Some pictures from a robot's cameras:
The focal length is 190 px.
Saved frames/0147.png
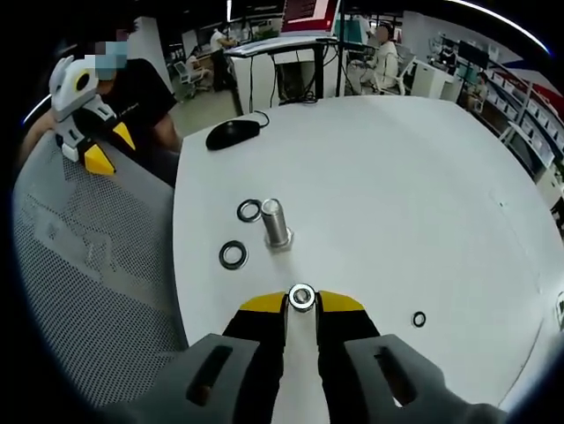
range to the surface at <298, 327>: 15.4 centimeters
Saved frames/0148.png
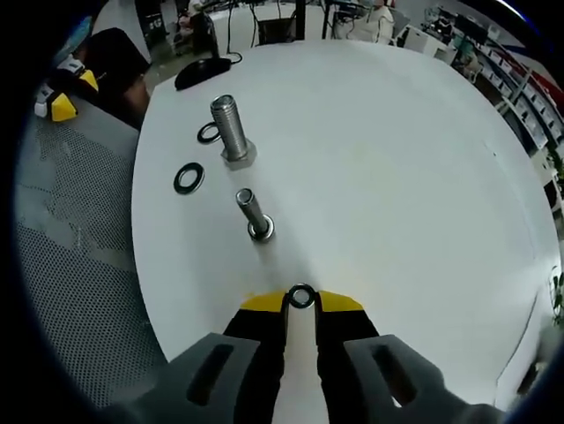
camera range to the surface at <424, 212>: 14.8 centimeters
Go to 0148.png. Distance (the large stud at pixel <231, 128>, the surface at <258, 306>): 12.1 centimeters
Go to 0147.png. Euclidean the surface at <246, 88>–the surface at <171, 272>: 199.0 centimeters
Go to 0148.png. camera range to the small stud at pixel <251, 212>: 9.6 centimeters
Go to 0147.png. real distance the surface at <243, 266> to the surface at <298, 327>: 8.9 centimeters
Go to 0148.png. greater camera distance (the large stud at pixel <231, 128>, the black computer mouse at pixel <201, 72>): The black computer mouse
